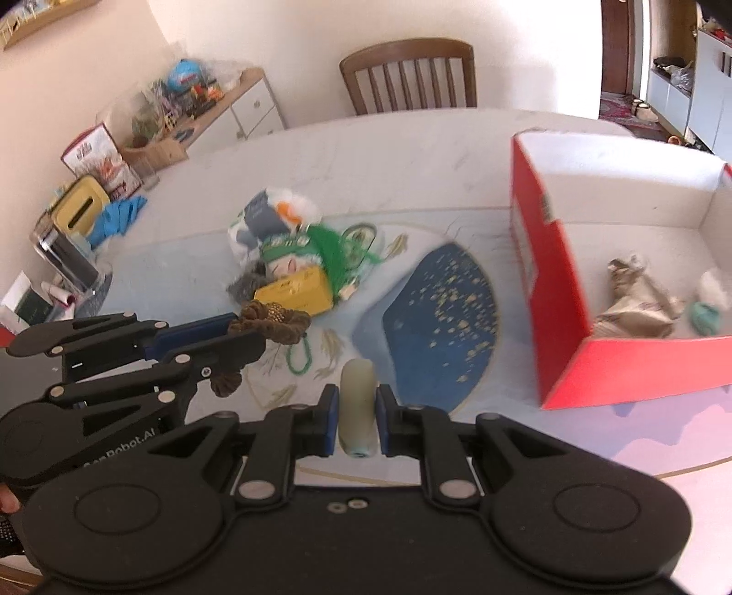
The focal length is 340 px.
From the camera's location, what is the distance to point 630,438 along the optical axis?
187mm

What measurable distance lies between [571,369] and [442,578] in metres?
0.169

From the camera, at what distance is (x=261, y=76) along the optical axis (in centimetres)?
104.5

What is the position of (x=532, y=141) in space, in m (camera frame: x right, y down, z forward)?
(0.157, -0.154, 0.250)

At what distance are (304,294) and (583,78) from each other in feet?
4.428

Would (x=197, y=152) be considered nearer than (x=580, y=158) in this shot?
No

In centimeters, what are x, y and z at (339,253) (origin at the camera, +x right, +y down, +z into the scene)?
(-1.9, -5.6, 32.3)

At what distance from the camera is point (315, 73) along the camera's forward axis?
3.479 ft

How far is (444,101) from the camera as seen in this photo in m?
1.032

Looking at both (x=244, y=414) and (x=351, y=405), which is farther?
(x=244, y=414)

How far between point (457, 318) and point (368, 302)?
87 mm

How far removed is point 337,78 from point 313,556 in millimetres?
1388

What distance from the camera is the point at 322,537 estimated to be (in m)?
0.045

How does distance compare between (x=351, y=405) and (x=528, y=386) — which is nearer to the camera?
(x=351, y=405)

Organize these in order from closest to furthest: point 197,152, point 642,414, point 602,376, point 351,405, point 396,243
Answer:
1. point 351,405
2. point 602,376
3. point 642,414
4. point 396,243
5. point 197,152

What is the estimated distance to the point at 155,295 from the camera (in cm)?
43.3

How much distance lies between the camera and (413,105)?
1.072 m

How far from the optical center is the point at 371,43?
936mm

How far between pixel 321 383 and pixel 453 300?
0.140 metres

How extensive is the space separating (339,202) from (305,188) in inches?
3.12

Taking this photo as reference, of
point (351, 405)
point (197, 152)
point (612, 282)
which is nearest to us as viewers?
point (351, 405)

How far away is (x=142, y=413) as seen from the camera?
0.094m

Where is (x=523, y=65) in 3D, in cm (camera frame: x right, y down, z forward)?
(59.4, -89.4, 88.1)
